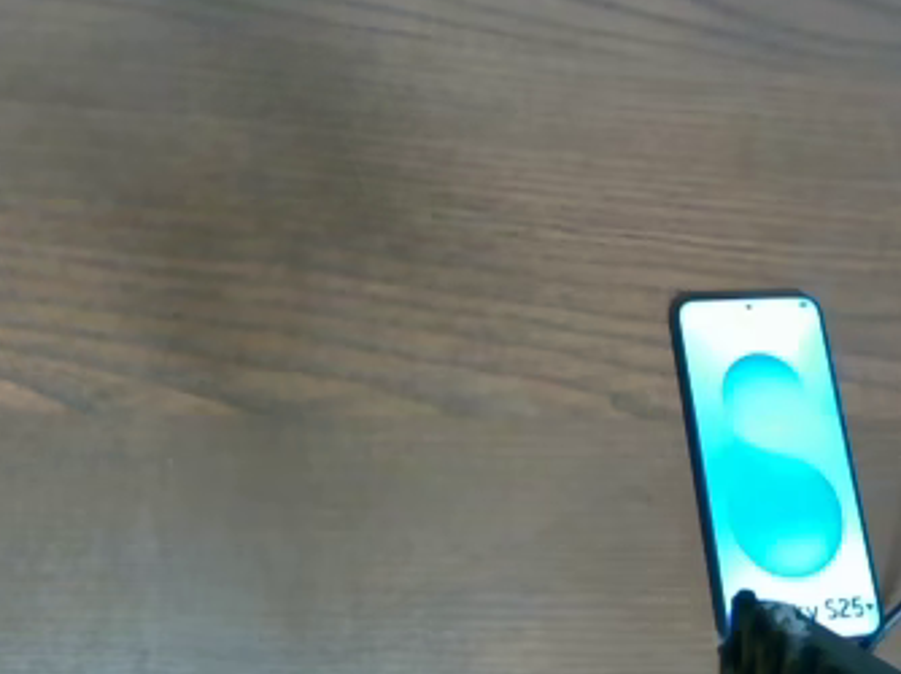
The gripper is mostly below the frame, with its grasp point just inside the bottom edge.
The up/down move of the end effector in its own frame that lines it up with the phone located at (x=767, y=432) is 0.142 m down.
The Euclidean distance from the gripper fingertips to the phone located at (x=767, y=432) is 0.359 m.
